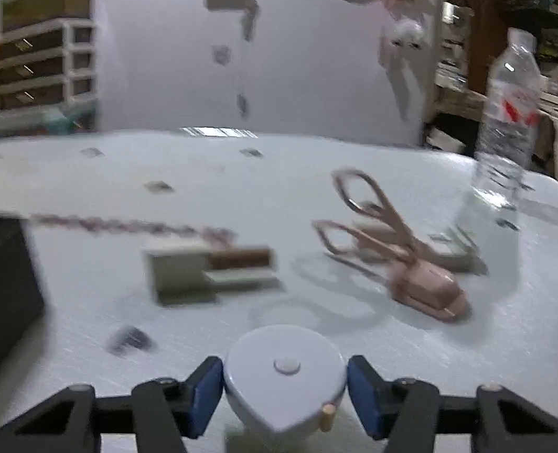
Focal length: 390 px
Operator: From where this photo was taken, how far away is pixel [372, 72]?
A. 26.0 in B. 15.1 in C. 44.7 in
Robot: C.
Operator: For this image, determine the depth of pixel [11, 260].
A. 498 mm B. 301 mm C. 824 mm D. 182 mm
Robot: D.
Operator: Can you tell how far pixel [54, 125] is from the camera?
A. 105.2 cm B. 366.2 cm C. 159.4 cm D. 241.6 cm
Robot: A.
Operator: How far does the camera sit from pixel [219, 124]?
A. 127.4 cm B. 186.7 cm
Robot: A.
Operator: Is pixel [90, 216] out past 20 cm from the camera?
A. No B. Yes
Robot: B.
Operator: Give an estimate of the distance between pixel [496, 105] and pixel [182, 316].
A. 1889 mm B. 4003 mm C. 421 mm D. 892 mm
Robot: C.
